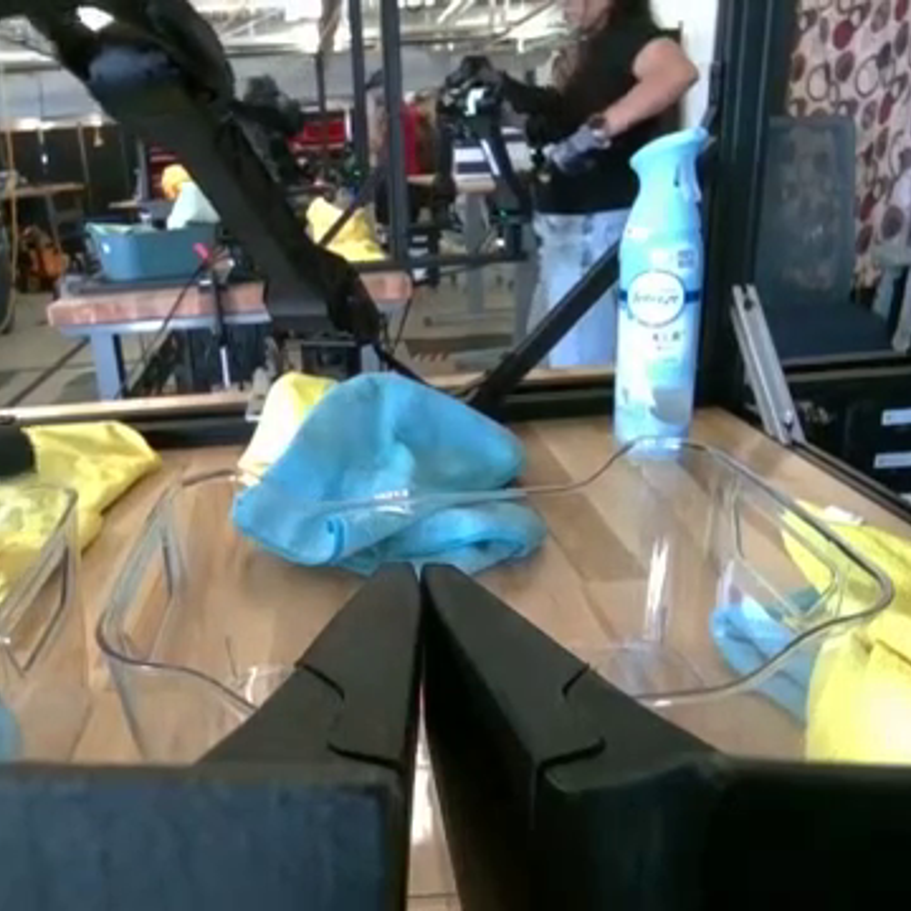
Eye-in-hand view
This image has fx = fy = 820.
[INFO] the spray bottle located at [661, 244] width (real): 5.6 centimeters
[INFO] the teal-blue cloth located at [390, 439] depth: 57.3 centimeters
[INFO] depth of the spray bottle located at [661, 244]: 59.6 centimeters
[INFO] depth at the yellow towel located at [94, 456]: 68.4 centimeters
